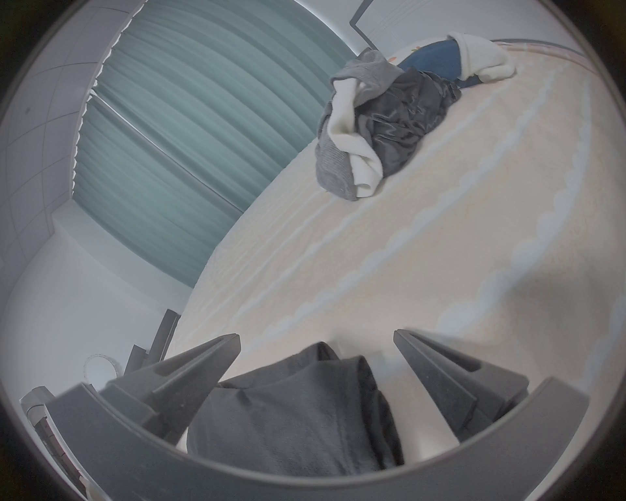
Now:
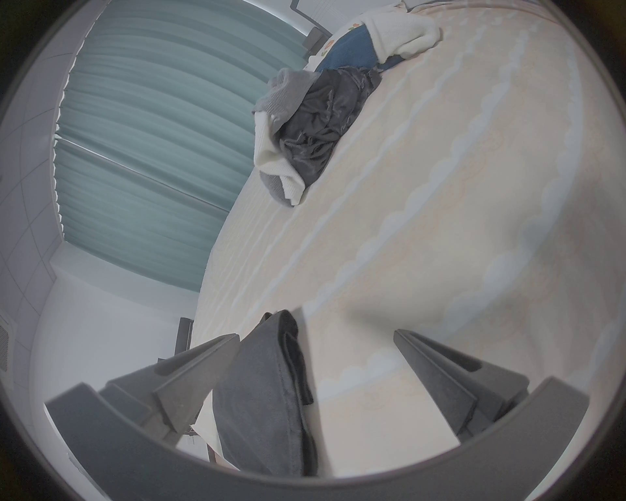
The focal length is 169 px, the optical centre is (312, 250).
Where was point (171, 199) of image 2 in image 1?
[189, 186]
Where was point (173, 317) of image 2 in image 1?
[160, 307]
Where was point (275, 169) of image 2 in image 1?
[350, 144]
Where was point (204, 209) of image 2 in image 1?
[219, 204]
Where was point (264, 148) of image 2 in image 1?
[343, 116]
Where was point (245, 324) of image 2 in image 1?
[257, 346]
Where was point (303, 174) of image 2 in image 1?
[383, 161]
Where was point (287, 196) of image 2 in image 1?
[358, 181]
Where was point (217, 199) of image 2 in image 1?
[235, 197]
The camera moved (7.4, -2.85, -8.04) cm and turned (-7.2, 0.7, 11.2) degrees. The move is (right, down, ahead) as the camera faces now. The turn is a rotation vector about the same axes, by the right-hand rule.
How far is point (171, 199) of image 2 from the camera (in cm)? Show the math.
In image 1: (189, 186)
Lens distortion: too large to triangulate
Estimated depth ≈ 135.2 cm
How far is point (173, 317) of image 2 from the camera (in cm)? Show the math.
In image 1: (160, 307)
Lens distortion: too large to triangulate
Estimated depth ≈ 189.9 cm
